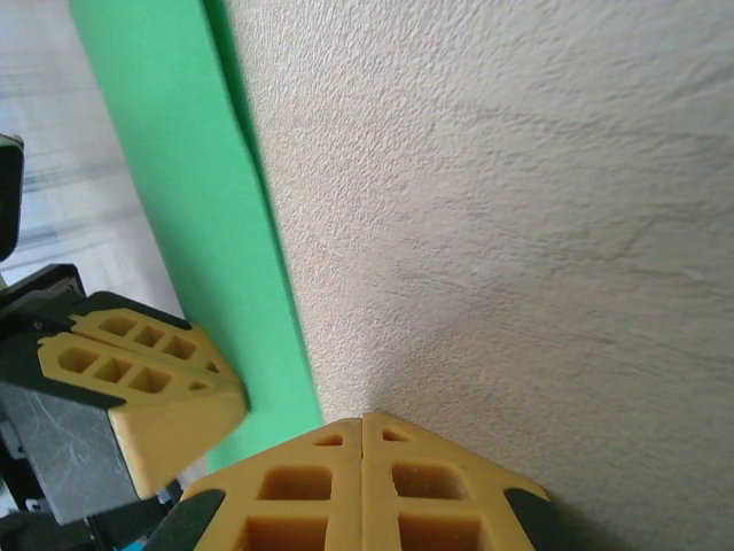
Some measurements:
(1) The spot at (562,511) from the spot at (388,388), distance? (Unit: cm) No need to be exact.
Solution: About 3 cm.
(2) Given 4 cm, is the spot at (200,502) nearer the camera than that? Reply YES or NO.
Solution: NO.
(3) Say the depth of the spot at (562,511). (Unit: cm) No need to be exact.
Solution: About 6 cm.
